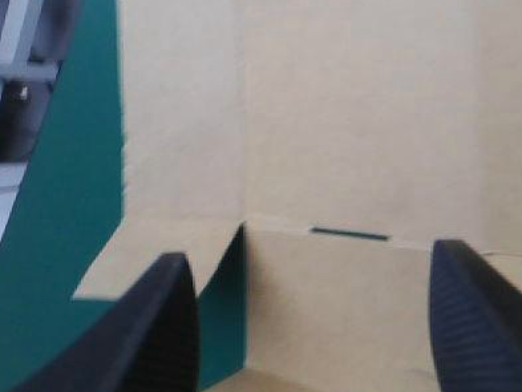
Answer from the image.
What lateral offset do the fingertips have to make up to be aligned with the box near (415, 36)? Answer in a sentence.
The horizontal offset in the image from the tool tip to the box near (415, 36) is 67 millimetres to the right.
How far in front of the tool tip does the box near (415, 36) sit along the approach axis, ignoring sideways offset? Answer in a sentence.
Along the tool axis, the box near (415, 36) sits beyond the tool tip by 276 millimetres.
